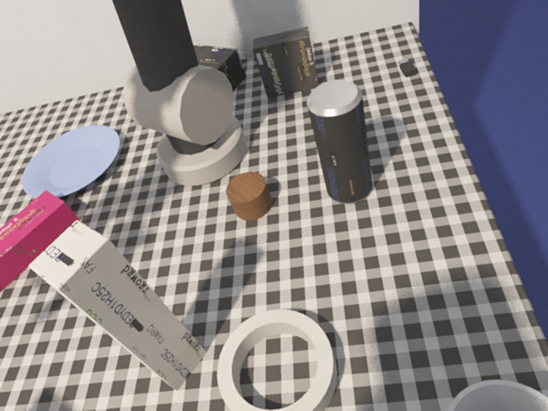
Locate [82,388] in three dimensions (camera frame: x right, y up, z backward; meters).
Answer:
(-0.187, -0.179, -0.442)

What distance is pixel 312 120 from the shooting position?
439 mm

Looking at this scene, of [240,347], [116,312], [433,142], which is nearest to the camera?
[116,312]

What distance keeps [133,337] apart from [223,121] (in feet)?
0.99

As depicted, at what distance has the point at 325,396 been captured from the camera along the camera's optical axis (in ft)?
1.19

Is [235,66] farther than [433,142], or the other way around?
[235,66]

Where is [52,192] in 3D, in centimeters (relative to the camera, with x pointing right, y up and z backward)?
(-31.2, 1.8, -63.7)

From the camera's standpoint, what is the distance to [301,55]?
0.63 metres

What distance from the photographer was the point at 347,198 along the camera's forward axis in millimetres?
501

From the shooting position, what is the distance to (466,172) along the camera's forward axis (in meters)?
0.50

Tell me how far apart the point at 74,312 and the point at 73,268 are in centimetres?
25.2

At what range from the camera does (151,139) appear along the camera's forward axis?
68.5cm

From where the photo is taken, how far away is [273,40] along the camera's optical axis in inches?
24.44

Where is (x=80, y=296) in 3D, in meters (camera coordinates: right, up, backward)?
(-0.126, -0.059, -0.295)

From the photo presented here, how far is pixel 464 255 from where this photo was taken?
436mm

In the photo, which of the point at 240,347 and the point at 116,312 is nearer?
the point at 116,312

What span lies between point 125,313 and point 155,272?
0.605ft

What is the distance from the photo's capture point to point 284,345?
421mm

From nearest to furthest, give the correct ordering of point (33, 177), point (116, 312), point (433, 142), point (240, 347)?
1. point (116, 312)
2. point (240, 347)
3. point (433, 142)
4. point (33, 177)

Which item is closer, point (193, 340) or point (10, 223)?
point (193, 340)

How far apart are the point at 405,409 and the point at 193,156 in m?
0.38

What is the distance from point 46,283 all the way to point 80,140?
260 millimetres

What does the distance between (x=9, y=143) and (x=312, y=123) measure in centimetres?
59.7
